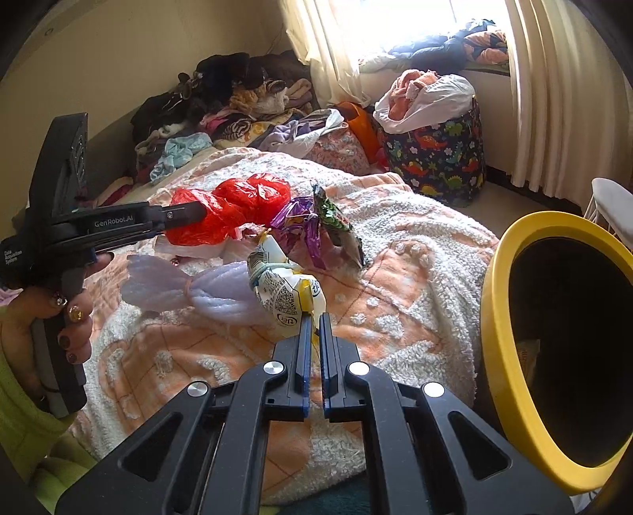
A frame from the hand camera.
**Question:** Can you see the yellow-rimmed bin? Answer yes or no.
**Answer:** yes

**Question:** How far is the spot at pixel (149, 138) from me, looking through this camera?
**Answer:** 1.201 metres

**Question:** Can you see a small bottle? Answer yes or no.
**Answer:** no

**Question:** At which pixel can you see a yellow-and-white snack wrapper, and how far away, in m? Not visible? Then just say "skip".
**Answer:** (283, 291), 0.129 metres

**Question:** At which pixel can you see a green wrapper, and how far away, in m? Not visible? Then just say "skip".
**Answer:** (336, 224), 0.189 metres

**Question:** Camera distance of the red bag located at (241, 202)? Not visible? Then just say "skip".
**Answer:** 0.210 metres

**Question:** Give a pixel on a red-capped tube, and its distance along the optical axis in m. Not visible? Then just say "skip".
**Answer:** skip

